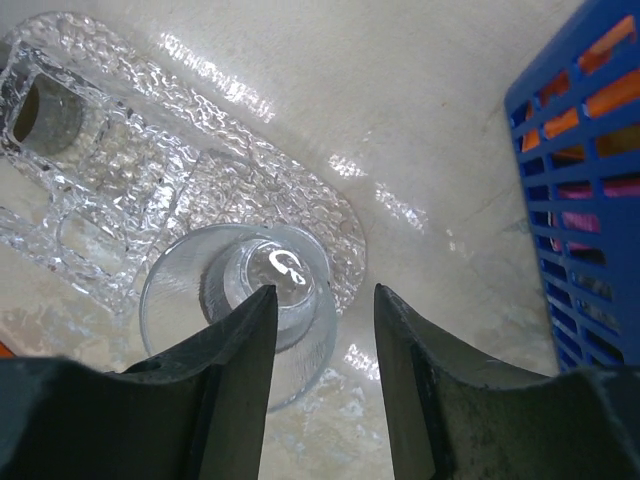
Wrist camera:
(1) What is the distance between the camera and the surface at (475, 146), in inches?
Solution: 10.0in.
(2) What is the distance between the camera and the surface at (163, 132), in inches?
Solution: 7.3in.
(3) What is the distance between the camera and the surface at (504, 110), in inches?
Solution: 9.9in.
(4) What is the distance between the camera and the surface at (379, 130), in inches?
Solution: 10.1in.
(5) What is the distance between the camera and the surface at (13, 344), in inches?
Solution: 11.6in.
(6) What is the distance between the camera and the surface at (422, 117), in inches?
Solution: 10.0in.
